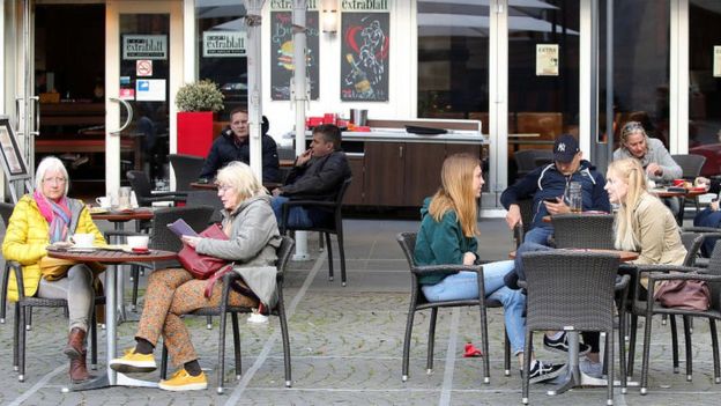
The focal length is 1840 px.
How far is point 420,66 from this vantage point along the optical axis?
21.9 metres

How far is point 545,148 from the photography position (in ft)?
71.4

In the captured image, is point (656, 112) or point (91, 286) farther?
point (656, 112)

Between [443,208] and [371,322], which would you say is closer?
[443,208]

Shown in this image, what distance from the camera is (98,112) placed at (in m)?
23.9

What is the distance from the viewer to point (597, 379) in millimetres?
10222

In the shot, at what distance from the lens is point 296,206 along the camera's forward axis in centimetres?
1502

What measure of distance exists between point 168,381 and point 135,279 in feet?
11.8

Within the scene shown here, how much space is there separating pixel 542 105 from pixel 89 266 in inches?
465

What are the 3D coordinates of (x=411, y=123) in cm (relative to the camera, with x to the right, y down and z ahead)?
(60, -93, 2149)

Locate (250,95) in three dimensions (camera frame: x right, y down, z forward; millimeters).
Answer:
(-861, -838, 14334)

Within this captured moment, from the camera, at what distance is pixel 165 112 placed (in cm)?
2257

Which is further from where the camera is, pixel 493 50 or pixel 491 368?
pixel 493 50

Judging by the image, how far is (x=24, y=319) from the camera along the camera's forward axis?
10464 millimetres

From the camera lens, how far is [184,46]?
22.3 m

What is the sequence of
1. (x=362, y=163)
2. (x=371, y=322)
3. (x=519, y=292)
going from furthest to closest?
(x=362, y=163) → (x=371, y=322) → (x=519, y=292)

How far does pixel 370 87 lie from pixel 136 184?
6.52 meters

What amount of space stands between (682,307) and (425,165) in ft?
36.0

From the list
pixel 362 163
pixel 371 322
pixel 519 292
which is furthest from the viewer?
pixel 362 163

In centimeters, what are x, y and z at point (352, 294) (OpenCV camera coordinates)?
(-6, 72, 1449)

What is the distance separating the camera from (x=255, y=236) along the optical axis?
1036 centimetres

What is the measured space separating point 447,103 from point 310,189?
7.09m

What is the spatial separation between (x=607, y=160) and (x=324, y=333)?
19.4ft
